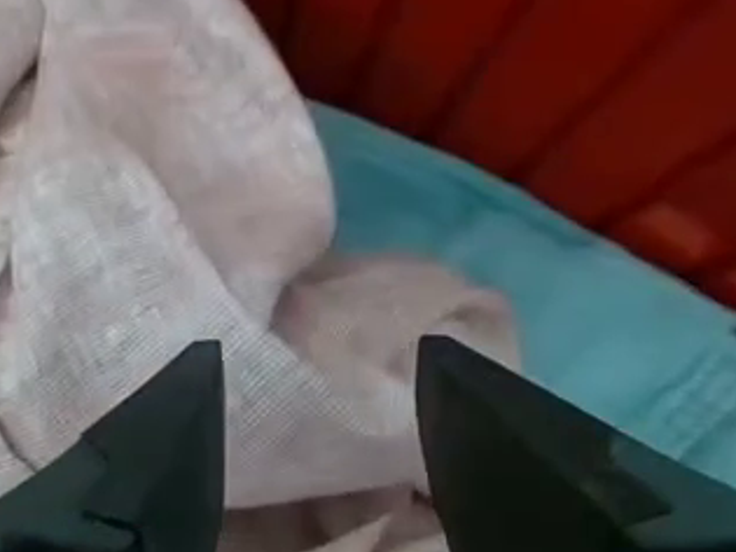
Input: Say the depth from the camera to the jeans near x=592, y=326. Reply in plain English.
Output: 0.245 meters.
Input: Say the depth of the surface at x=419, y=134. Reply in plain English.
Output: 0.273 meters.
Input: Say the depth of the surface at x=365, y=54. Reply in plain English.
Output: 0.254 meters.
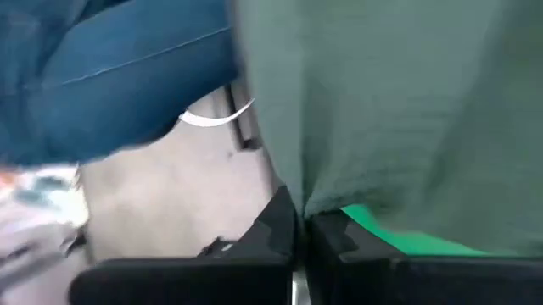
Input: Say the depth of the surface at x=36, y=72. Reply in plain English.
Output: 0.402 meters.
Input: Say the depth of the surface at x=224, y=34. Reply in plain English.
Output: 0.390 meters.
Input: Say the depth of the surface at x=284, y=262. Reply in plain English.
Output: 0.036 meters.
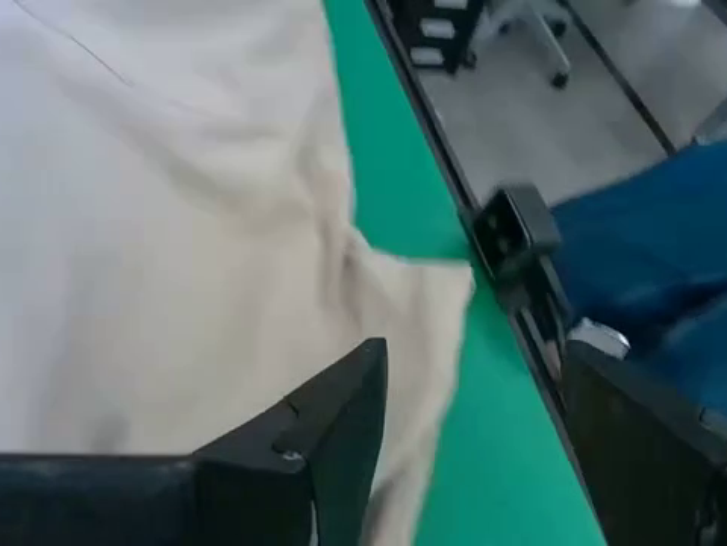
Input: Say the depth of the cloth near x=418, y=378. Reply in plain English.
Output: 0.267 meters.
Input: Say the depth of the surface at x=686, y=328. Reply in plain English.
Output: 0.511 meters.
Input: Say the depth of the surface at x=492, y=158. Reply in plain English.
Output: 1.575 meters.
